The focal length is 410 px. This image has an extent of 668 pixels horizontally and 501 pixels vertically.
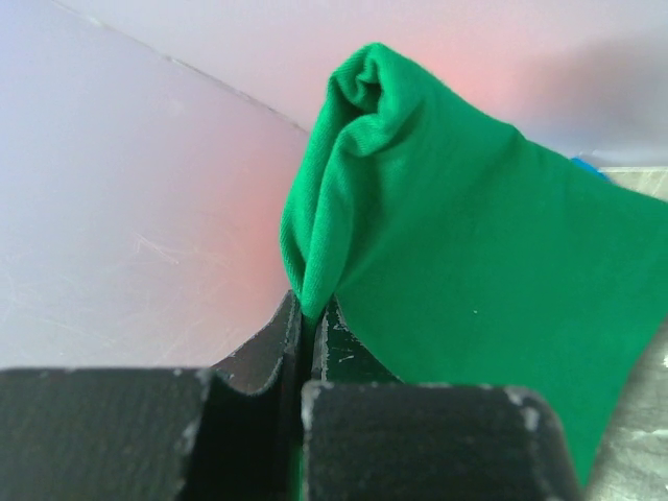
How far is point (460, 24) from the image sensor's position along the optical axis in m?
0.200

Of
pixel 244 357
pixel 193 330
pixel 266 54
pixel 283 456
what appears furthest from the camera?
pixel 193 330

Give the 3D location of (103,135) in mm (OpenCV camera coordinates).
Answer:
(-180, -93, 319)

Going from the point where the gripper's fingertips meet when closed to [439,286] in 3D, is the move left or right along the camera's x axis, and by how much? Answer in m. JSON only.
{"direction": "right", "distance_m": 0.048}

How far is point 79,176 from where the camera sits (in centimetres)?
31.3

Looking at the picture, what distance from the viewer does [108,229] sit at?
0.331 metres

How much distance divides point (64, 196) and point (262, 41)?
190 millimetres

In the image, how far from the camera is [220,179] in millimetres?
385

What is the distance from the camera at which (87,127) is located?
311 millimetres

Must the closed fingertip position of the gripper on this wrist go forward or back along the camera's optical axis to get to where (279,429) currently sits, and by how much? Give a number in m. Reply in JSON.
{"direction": "back", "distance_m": 0.092}

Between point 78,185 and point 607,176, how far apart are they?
39.6 cm

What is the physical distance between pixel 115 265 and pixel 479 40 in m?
0.312

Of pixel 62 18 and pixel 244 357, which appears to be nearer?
pixel 244 357

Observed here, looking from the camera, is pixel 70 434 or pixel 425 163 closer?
pixel 70 434

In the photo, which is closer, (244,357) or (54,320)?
(244,357)

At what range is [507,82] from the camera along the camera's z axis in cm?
23.9

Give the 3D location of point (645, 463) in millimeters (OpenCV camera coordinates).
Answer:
(187, 126, 242)

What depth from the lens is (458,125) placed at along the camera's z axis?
0.139 meters

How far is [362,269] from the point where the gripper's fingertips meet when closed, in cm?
2.2

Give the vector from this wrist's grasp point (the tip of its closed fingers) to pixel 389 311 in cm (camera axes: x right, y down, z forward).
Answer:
(2.7, 0.4, 0.2)

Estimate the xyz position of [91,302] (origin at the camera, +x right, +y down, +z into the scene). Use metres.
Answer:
(-0.197, 0.040, 0.331)

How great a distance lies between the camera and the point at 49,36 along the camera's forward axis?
0.946 feet

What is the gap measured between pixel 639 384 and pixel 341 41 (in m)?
0.280

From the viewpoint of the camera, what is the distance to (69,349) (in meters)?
0.325

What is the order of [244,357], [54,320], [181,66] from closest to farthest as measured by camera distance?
[244,357]
[54,320]
[181,66]

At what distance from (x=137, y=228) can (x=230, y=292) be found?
108 mm
